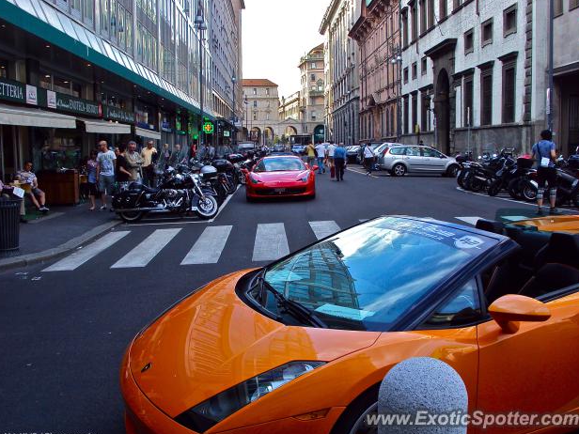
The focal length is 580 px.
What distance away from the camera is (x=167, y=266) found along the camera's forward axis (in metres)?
8.96

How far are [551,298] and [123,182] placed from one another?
1322cm

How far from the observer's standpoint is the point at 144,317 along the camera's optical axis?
6.10 metres

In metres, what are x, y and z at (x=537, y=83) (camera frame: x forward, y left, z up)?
(26.98, -11.55, 6.24)

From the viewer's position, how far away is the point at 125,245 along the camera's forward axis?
1113 centimetres

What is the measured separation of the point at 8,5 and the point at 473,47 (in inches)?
1122

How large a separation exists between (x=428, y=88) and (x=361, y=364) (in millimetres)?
42950

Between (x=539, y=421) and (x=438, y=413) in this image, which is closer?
(x=438, y=413)

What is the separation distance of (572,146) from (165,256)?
22.9m

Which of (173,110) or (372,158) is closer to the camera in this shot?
(372,158)

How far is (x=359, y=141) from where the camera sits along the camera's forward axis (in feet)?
251

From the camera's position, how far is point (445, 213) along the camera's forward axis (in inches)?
540

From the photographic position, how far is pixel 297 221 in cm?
1339

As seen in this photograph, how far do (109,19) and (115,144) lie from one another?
6553 millimetres

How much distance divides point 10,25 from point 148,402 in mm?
13242

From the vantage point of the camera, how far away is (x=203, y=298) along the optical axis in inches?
156

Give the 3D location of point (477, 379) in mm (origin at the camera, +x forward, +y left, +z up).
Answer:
(2836, -925, -796)

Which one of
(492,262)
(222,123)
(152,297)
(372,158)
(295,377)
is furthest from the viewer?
(222,123)

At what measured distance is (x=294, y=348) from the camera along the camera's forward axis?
282 cm

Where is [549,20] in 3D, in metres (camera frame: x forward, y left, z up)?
(23.40, -10.50, 7.96)

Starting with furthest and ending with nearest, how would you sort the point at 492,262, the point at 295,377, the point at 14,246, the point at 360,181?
the point at 360,181
the point at 14,246
the point at 492,262
the point at 295,377

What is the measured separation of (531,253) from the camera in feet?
13.4

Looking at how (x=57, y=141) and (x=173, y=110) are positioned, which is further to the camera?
(x=173, y=110)
